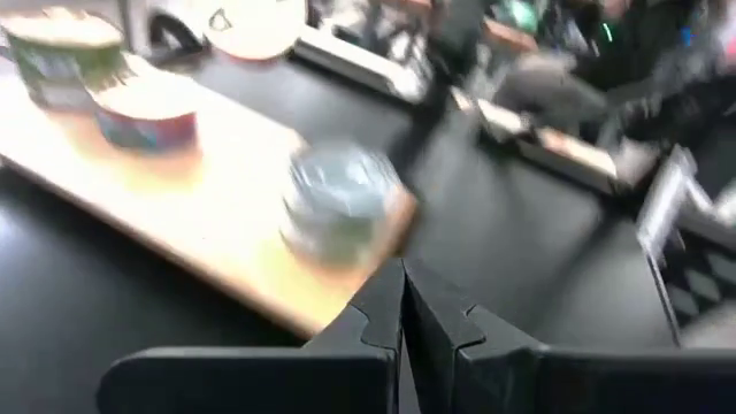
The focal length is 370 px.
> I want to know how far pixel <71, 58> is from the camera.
Around 312 millimetres.
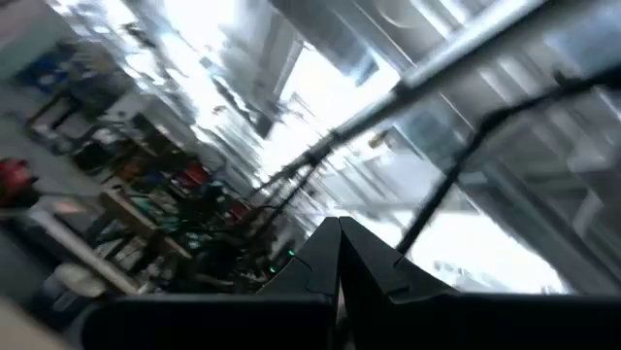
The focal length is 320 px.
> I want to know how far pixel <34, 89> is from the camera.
Around 3656 millimetres.
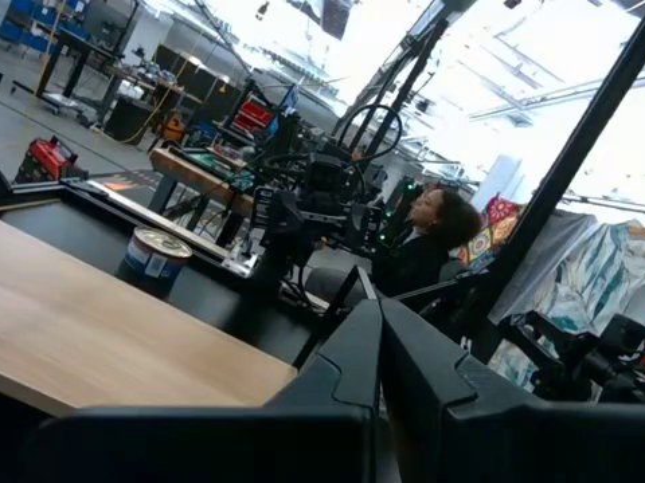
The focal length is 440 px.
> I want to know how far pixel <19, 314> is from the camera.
Around 341 millimetres.
